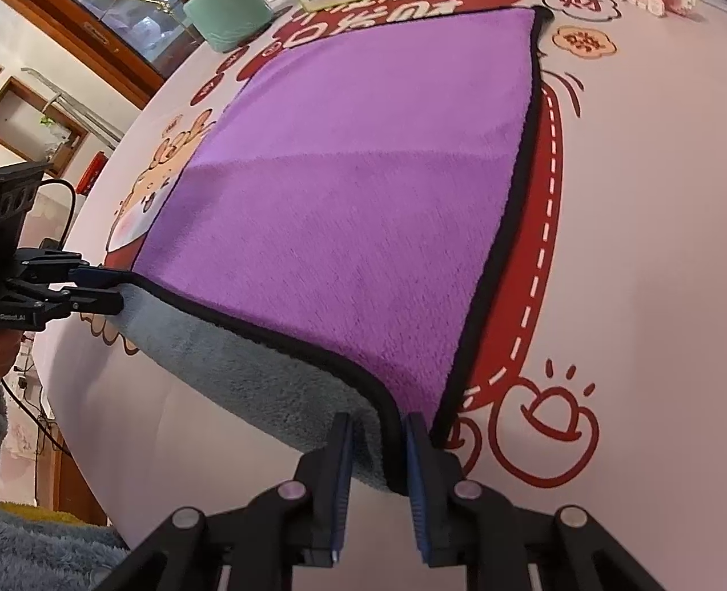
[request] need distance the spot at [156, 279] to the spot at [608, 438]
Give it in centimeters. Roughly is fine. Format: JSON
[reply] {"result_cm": 29}
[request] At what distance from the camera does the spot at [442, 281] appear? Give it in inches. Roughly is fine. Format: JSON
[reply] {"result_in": 6}
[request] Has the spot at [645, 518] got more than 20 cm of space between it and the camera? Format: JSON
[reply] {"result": false}
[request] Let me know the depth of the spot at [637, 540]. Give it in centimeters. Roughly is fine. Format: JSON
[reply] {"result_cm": 7}
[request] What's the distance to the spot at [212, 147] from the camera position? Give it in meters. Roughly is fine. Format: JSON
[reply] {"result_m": 0.28}
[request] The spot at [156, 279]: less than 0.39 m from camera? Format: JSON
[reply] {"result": true}
